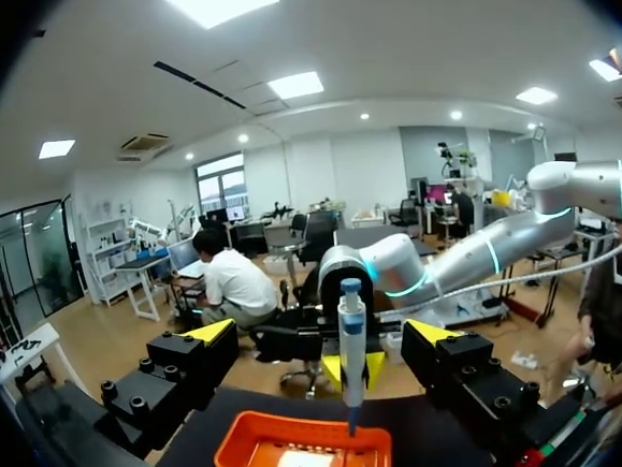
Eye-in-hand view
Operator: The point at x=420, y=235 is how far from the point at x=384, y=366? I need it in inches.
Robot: Best guess: 129.6 in.
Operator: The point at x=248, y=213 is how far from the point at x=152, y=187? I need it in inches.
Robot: Best guess: 98.7 in.
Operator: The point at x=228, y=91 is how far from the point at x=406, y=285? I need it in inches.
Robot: Best guess: 111.6 in.
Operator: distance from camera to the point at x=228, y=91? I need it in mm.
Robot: 2235 mm or so.
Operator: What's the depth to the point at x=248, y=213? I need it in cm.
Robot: It's about 543.0 cm away.
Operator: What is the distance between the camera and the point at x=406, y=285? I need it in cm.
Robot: The depth is 40.8 cm.
